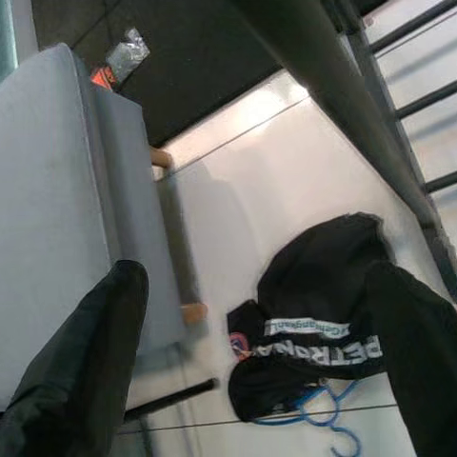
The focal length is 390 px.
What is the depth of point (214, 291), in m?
0.801
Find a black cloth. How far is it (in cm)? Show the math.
Pixel: (307, 332)
Edge pixels: (286, 246), (325, 377)
Size in the image = sqrt((325 - 286)**2 + (377 - 246)**2) = 137 px
Actual size ~ 23.1 cm
Depth = focal length * actual size / size in the image = 390 * 23.1 / 137 = 65.8 cm
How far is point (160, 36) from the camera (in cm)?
91.6
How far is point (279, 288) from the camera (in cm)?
67.1
